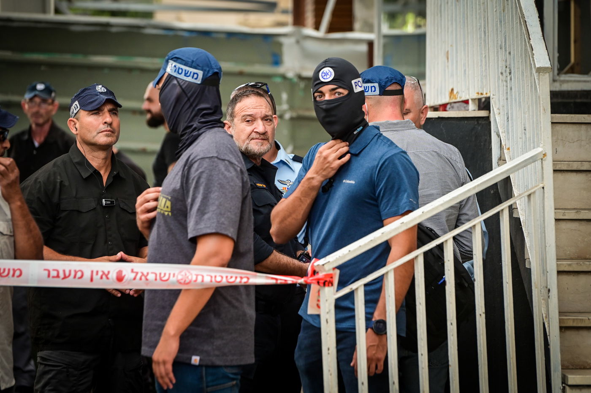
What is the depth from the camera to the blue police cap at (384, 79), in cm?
1060.0
